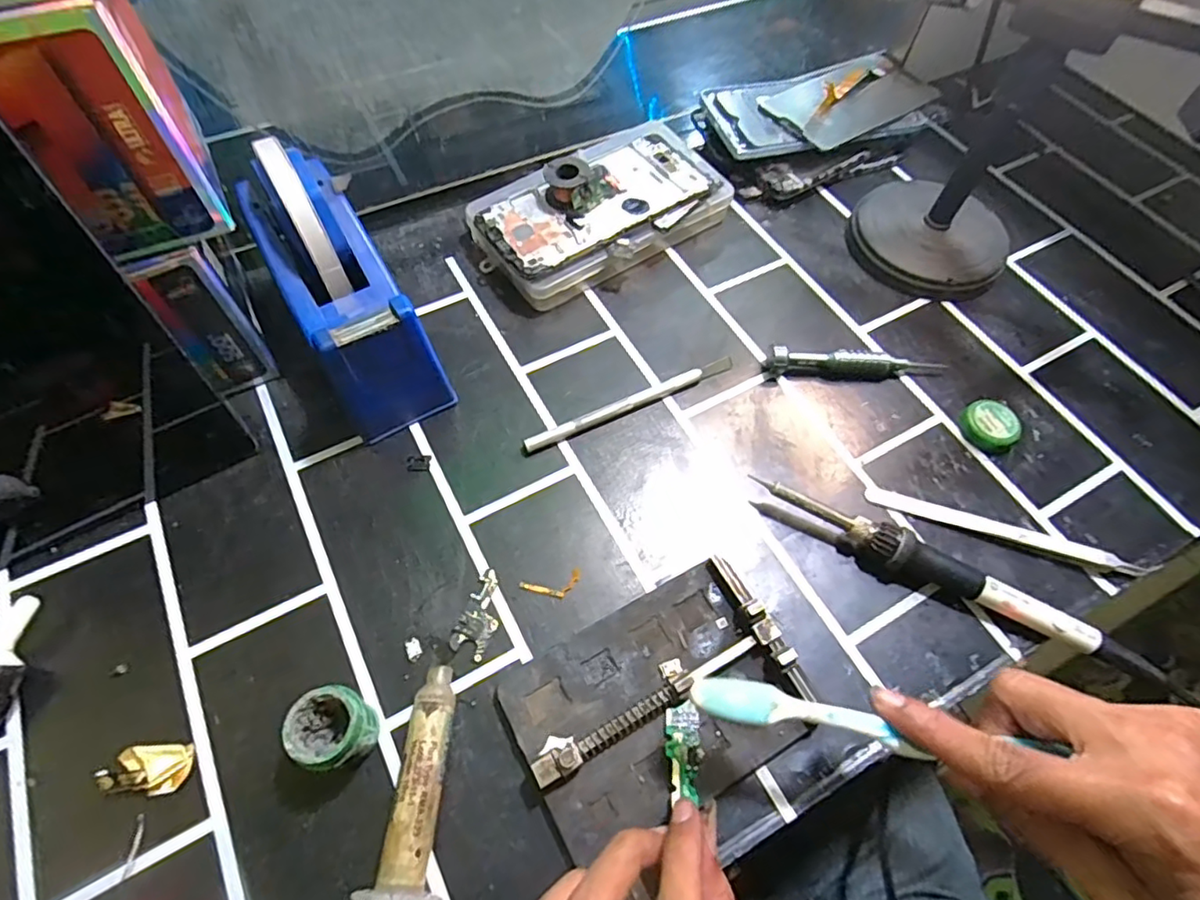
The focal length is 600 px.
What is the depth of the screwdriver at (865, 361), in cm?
37.4
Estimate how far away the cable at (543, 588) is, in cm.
30.5
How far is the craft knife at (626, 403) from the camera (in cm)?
36.0
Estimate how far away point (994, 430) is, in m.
0.349
